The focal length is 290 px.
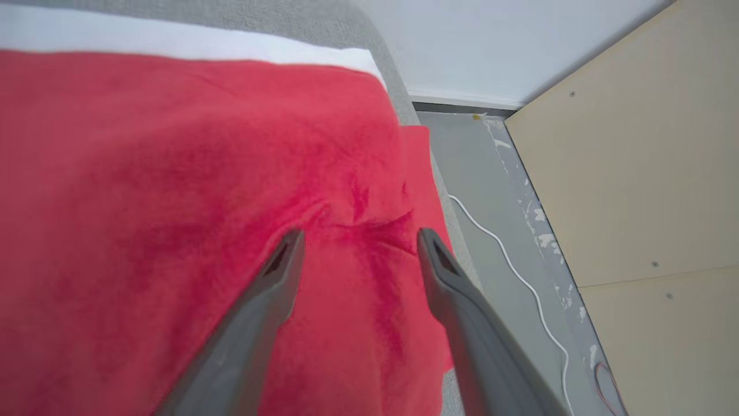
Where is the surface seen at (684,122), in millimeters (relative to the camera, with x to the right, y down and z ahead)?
(676, -228, 576)

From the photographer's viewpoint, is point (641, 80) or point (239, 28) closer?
point (239, 28)

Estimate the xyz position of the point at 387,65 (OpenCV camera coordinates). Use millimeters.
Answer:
(16, -152, 264)

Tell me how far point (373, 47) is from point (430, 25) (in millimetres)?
325

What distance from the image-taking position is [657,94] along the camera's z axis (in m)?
0.624

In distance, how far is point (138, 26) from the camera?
0.154 meters

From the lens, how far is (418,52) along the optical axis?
56.2 centimetres

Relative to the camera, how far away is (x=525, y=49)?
0.628 metres

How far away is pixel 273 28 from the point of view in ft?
0.679

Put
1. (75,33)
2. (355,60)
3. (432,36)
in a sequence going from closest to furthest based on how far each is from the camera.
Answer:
(75,33), (355,60), (432,36)

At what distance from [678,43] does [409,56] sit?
583 mm

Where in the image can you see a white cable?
(507, 253)

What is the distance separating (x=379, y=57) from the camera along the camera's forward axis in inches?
10.31

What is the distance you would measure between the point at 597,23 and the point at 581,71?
0.606 feet

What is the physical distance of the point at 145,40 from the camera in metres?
0.152

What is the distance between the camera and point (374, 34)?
274mm

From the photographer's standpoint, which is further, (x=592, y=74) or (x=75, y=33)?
(x=592, y=74)

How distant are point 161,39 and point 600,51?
3.105 ft
